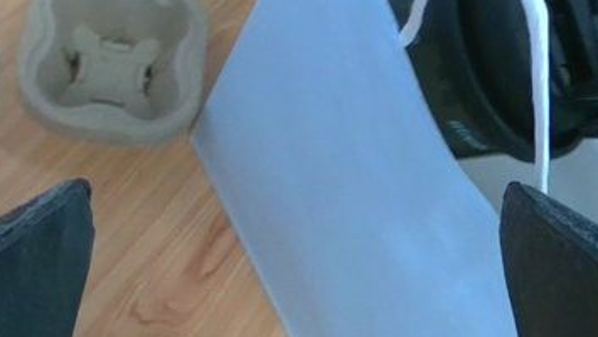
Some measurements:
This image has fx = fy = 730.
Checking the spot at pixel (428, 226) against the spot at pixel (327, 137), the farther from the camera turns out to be the spot at pixel (327, 137).
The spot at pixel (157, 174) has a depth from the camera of 469 millimeters.
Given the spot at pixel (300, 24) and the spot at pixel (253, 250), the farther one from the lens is the spot at pixel (253, 250).
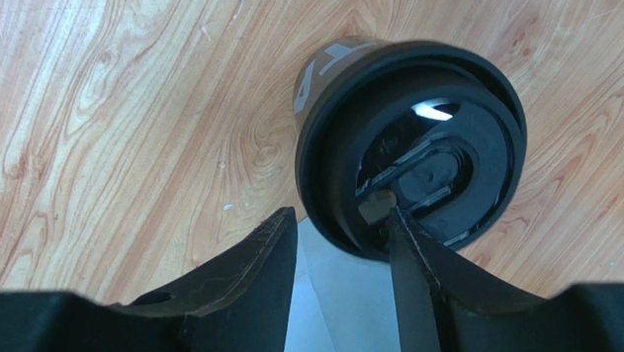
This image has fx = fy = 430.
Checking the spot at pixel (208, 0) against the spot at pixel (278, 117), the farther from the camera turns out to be the spot at pixel (278, 117).
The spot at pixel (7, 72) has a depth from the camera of 201 millimeters.
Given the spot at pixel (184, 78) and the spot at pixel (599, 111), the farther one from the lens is the spot at pixel (599, 111).
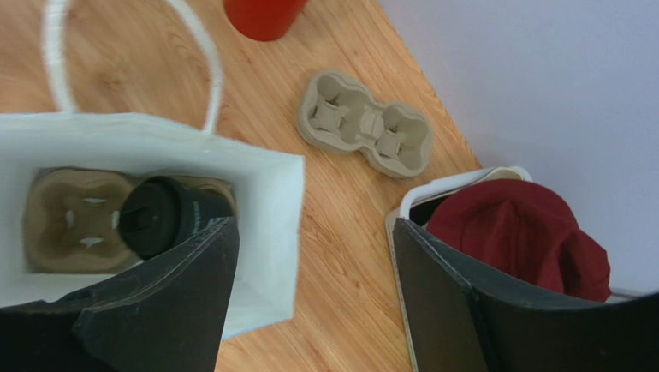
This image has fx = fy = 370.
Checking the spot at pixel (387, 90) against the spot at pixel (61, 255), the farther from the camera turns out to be the spot at pixel (387, 90).
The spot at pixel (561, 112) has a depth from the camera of 525 millimeters.
